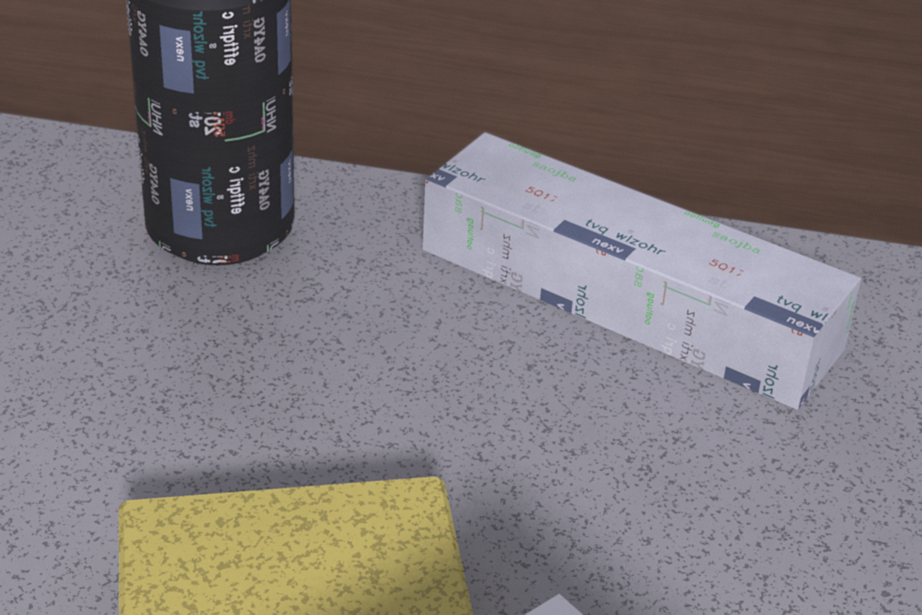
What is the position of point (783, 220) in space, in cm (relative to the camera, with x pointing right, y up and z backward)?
(38.8, 10.5, -208.3)

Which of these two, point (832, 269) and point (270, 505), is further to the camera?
point (832, 269)

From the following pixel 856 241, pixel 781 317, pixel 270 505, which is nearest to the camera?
pixel 270 505

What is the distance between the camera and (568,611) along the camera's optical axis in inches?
17.49

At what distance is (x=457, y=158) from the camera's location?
2.481 feet

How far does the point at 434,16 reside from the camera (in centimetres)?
244.0

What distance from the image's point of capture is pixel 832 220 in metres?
2.086

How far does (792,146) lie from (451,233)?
1534 millimetres

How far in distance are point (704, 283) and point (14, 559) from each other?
285mm

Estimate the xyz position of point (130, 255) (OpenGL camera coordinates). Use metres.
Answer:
(-0.144, 0.023, -0.755)

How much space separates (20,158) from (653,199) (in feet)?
0.978

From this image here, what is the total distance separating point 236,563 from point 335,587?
0.112 ft

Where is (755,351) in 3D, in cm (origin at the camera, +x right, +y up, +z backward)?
(11.7, -1.7, -69.0)

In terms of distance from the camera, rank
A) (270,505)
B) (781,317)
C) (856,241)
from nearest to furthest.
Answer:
(270,505)
(781,317)
(856,241)

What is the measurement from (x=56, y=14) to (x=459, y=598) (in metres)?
1.986

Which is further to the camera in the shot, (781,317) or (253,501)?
(781,317)

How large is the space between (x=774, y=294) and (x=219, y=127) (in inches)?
9.19

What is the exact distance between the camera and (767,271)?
70.1 cm

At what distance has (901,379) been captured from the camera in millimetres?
712

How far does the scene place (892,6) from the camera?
8.288 ft

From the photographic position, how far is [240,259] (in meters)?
0.746

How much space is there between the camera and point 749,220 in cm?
207.9
